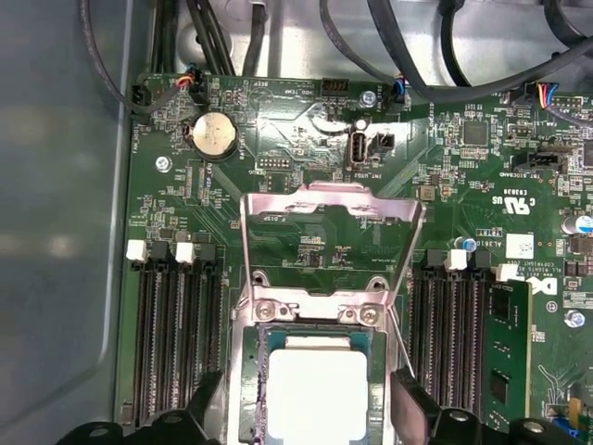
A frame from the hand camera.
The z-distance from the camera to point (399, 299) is 6.6 in.
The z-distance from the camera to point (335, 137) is 6.8 in.
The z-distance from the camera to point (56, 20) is 4.6 in.
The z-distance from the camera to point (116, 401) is 6.5 in.
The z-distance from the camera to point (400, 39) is 5.1 in.
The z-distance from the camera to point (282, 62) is 7.4 in.
